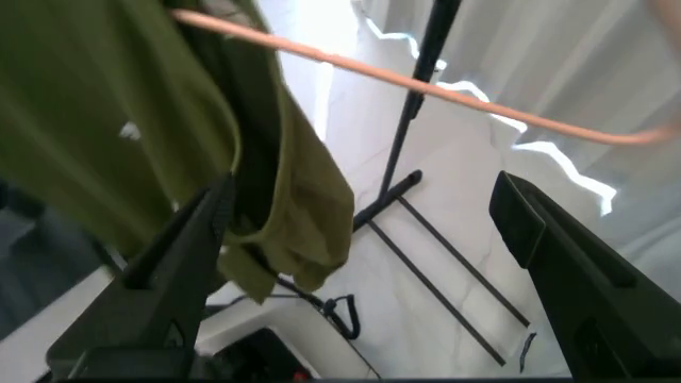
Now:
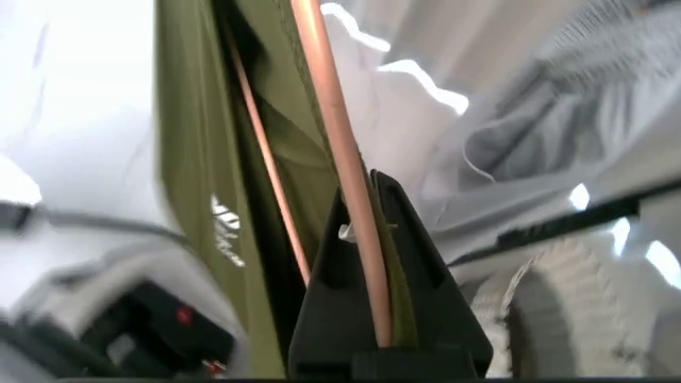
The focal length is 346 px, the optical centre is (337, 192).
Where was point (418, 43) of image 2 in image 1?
[560, 121]
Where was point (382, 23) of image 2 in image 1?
[518, 101]
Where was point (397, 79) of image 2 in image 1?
[530, 156]
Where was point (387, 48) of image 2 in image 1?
[520, 125]
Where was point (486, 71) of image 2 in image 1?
[648, 156]
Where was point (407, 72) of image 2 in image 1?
[541, 151]
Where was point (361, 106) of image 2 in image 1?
[489, 182]
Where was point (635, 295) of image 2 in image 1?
out of view
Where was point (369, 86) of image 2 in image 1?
[499, 162]
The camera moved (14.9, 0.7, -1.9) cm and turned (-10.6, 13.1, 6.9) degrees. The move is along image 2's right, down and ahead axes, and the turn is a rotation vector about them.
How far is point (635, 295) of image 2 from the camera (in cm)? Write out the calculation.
In image 1: out of view, so can't triangulate
Estimated depth ≈ 131.5 cm
